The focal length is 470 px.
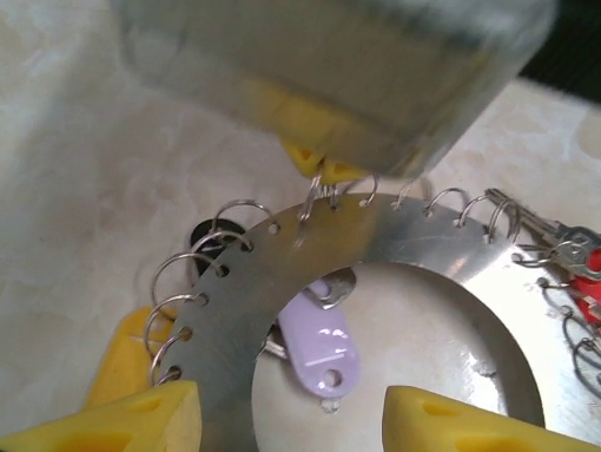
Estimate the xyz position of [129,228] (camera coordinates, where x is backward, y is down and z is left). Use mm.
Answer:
(-168, 1, 63)

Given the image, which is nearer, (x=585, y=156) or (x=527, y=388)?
(x=527, y=388)

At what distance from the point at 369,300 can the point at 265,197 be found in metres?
0.056

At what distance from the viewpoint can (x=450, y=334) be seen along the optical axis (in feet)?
0.521

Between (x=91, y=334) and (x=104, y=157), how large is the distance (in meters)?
0.074

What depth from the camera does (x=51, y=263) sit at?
157 mm

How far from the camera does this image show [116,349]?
14.2cm

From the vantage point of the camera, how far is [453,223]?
0.554 feet

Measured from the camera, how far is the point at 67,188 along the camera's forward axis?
175 mm

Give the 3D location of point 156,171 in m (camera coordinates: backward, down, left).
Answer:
(-0.183, -0.022, 0.057)

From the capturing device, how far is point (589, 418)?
148 mm

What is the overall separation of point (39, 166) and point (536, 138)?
0.707 feet

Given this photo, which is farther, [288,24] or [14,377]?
[14,377]

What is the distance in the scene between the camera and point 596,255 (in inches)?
6.80

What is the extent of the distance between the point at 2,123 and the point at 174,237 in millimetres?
93

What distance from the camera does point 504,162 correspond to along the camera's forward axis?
206 millimetres

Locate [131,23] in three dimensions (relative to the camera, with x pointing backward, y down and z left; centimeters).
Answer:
(-4.8, -2.1, 1.8)

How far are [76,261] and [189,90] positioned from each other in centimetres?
12.6

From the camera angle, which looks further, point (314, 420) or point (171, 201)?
point (171, 201)

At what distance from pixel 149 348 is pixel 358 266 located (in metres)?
0.077

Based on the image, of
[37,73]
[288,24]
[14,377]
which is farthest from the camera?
[37,73]

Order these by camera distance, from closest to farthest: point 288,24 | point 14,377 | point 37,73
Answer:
point 288,24
point 14,377
point 37,73

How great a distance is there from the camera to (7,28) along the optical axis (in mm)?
221
